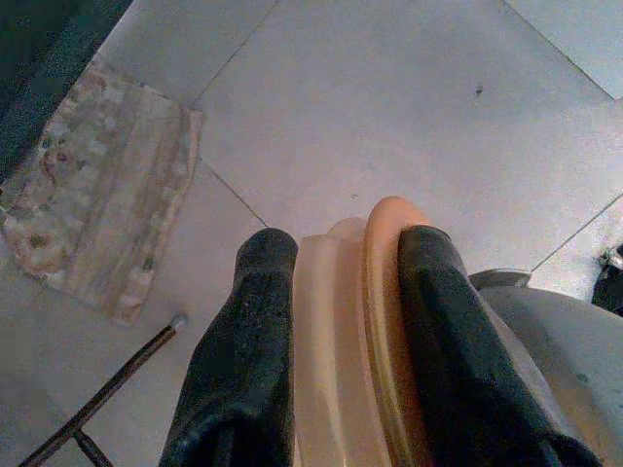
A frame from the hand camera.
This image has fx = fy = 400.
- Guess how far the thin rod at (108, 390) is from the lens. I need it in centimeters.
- 61.3 cm
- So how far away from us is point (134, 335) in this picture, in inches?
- 27.7 in
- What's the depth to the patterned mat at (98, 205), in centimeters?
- 66.7 cm
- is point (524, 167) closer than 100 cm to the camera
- yes
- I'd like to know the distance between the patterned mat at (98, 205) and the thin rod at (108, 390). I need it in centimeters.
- 29.9 cm
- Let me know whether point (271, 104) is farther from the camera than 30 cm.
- yes
